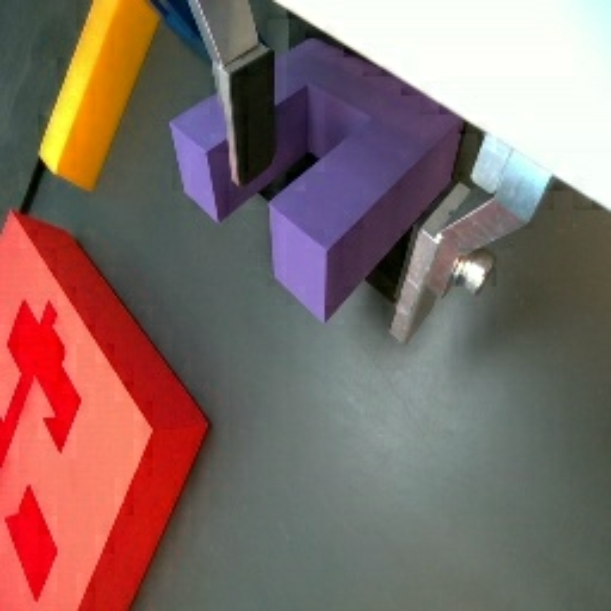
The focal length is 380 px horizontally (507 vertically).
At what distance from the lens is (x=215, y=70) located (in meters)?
0.146

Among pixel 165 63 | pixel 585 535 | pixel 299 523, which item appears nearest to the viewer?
pixel 585 535

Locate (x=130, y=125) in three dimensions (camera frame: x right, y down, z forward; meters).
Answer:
(-0.156, -0.127, 0.345)

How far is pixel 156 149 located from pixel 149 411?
0.183 meters

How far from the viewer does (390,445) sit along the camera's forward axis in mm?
204

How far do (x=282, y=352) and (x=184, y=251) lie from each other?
108mm

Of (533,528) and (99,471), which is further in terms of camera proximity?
(99,471)

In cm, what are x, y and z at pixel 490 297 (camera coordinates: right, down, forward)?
(9.8, -0.4, 18.9)

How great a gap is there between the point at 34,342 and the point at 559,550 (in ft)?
1.222

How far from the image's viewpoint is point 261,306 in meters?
0.253

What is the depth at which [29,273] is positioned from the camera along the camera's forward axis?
0.295m

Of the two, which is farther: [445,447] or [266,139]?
[445,447]

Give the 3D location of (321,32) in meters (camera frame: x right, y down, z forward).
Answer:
(0.013, -0.121, 0.217)

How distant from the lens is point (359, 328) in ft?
0.722

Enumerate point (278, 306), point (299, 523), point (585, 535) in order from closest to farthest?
point (585, 535) → point (299, 523) → point (278, 306)

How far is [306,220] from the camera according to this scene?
5.46 inches

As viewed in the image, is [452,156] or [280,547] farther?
[280,547]

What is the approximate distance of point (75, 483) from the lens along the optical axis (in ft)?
0.792

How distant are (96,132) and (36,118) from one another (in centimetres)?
10.9

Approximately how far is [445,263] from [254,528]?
0.615 feet

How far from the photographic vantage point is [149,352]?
0.282 m

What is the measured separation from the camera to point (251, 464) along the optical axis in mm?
243

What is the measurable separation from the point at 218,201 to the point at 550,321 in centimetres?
16.4
